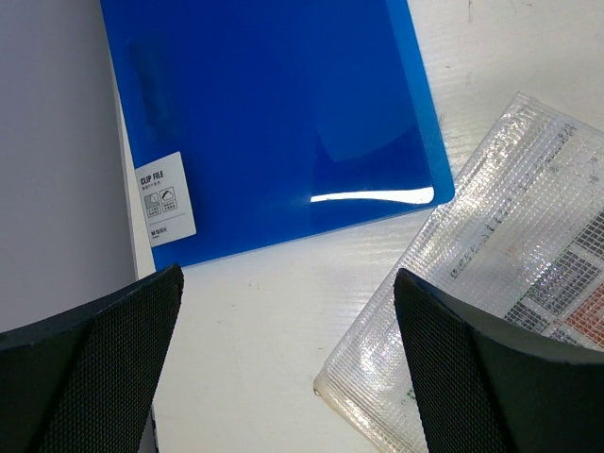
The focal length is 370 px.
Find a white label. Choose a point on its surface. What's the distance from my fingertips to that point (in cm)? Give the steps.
Where the fingertips would meet: pixel (285, 272), depth ≈ 14.9 cm
White label: pixel (162, 181), depth ≈ 31.2 cm
Forward = object depth - fingertip depth = 31.2 - 14.9 = 16.3 cm
Right of the fingertips ≈ -11.1 cm
Down from the fingertips ≈ -5.8 cm
Total distance = √(forward² + right² + down²) = √(16.3² + (-11.1)² + (-5.8)²) = 20.6 cm
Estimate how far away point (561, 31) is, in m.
0.200
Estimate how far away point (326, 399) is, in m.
0.273
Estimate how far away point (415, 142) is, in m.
0.234
